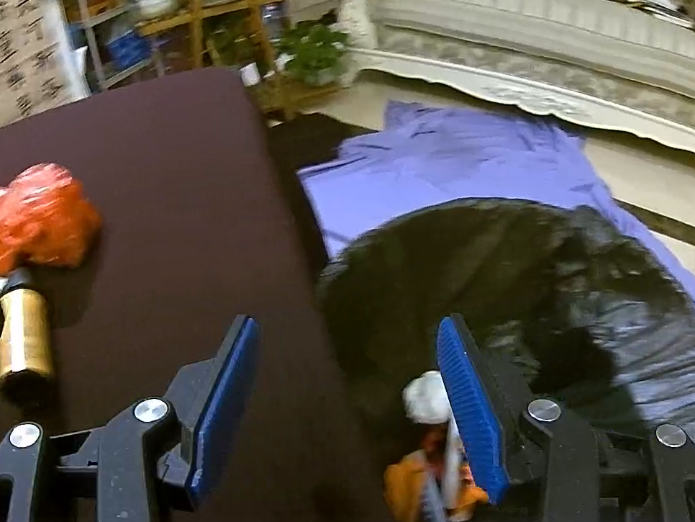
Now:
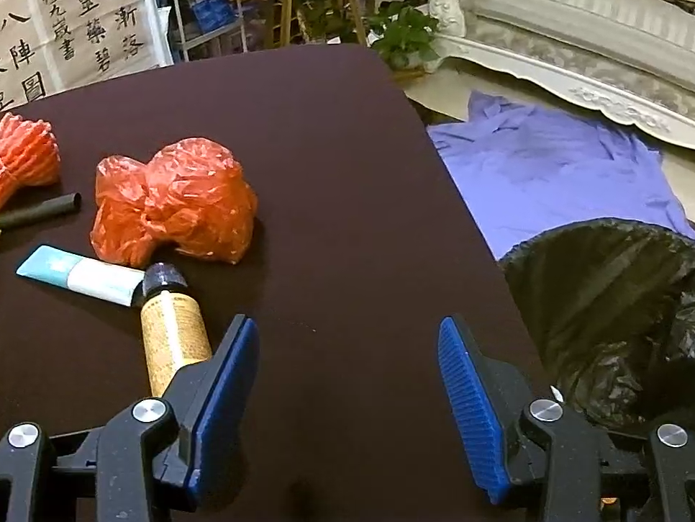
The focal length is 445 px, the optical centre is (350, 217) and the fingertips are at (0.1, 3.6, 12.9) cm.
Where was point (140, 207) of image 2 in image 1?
[3, 226]
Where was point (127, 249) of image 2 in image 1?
out of view
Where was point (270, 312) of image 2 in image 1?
[101, 305]
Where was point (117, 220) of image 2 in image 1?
out of view
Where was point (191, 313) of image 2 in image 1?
[35, 307]
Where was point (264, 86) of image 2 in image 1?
[126, 115]
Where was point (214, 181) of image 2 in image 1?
[51, 196]
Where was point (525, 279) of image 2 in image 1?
[382, 268]
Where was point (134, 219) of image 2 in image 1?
[0, 237]
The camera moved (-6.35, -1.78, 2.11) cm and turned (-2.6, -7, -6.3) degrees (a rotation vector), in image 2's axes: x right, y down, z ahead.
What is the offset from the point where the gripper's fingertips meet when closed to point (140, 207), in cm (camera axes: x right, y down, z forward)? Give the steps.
Match in image 1: (3, 226)
Lens distortion: too large to triangulate
Depth ≈ 17.3 cm
Right of the camera ≈ -8.9 cm
Down from the camera ≈ -0.4 cm
From the fingertips = (right, down, depth) − fingertips = (-8.9, -0.4, 17.3) − (0.1, 3.6, 12.9) = (-9.0, -4.0, 4.4) cm
Is that point where the fingertips would close? no
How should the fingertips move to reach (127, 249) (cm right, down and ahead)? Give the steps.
Match in image 1: out of view, so can't triangulate
Depth ≈ 17.8 cm
Right of the camera ≈ -9.8 cm
Down from the camera ≈ 1.4 cm
From the fingertips = (right, down, depth) − fingertips = (-9.8, 1.4, 17.8) − (0.1, 3.6, 12.9) = (-9.9, -2.2, 4.9) cm
Is that point where the fingertips would close? no
